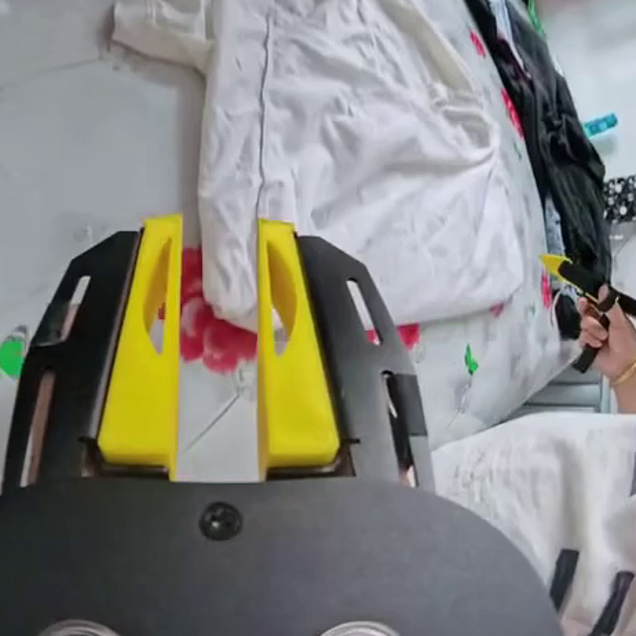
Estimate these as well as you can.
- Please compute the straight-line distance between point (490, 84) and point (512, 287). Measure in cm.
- About 60.2 centimeters.
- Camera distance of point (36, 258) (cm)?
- 20.4 centimeters from the camera.
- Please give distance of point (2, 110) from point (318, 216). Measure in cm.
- Estimated: 29.9 centimeters.
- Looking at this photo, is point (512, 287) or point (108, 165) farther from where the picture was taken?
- Point (512, 287) is further.
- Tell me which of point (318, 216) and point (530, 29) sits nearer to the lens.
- Point (318, 216) is closest.
